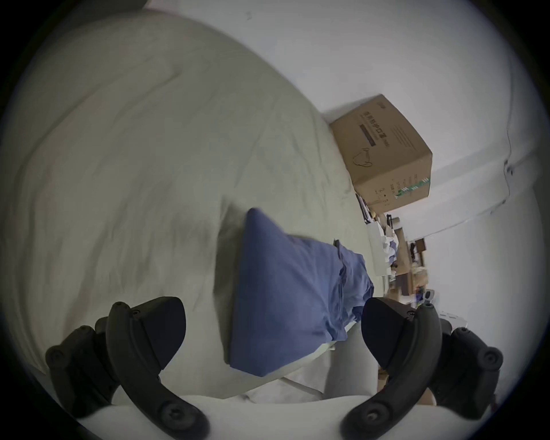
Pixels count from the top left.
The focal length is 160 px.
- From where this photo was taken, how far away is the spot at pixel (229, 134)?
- Relative to the camera, the spot at pixel (229, 134) sits at a depth of 21.5 cm.
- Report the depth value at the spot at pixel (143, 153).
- The distance from the camera to the spot at pixel (143, 153) is 11.7 cm.
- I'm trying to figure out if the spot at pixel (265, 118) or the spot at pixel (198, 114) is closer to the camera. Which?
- Comparing the spot at pixel (265, 118) and the spot at pixel (198, 114), the smaller distance from the camera belongs to the spot at pixel (198, 114).
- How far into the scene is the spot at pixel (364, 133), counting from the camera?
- Measured from the camera, the spot at pixel (364, 133) is 82.6 cm away.
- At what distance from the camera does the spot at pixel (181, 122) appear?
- The camera is separated from the spot at pixel (181, 122) by 15.7 cm.
